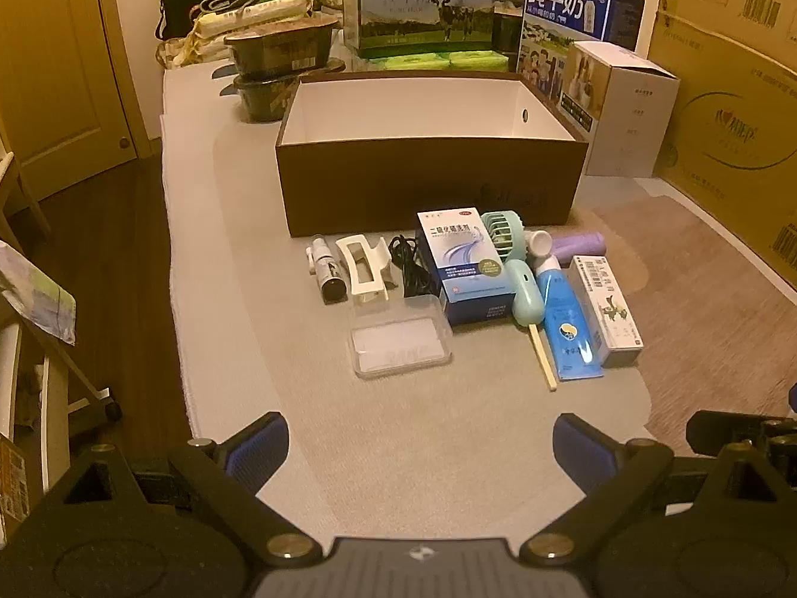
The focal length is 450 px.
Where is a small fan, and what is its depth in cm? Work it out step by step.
Location: (504, 226)
Endpoints: (498, 211), (518, 259)
Span in the image = sqrt((518 - 498)^2 + (259 - 211)^2) = 52 px
True span: about 5.2 cm
Distance = focal length * true span / span in the image = 450 * 5.2 / 52 = 45.0 cm
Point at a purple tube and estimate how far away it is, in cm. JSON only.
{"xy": [590, 244], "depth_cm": 47.5}
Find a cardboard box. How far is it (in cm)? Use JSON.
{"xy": [617, 96], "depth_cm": 53.6}
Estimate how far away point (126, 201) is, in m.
1.399
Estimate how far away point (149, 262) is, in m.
1.167
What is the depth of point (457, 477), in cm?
31.9
